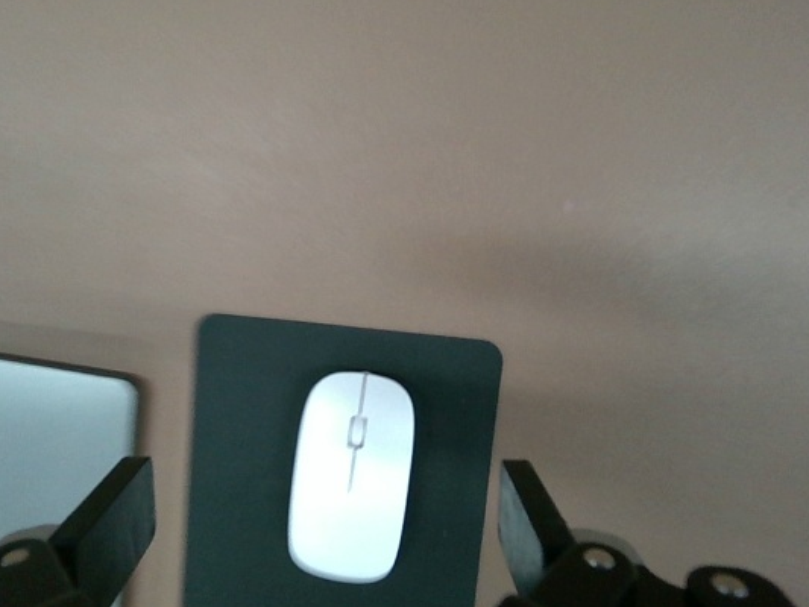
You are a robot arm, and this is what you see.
How wide is the mouse near column 355, row 433 from the gripper's point of view? Answer in a sentence. -> The mouse near column 355, row 433 is approximately 0.059 meters in width.
